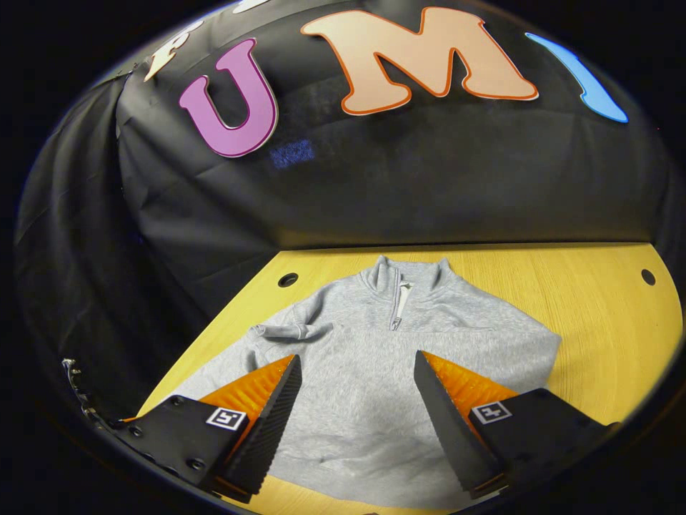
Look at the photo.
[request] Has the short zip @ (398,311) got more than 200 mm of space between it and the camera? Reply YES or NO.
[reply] YES
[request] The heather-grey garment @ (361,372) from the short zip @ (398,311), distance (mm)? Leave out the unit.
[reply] 143
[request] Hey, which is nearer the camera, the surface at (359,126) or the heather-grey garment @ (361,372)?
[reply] heather-grey garment @ (361,372)
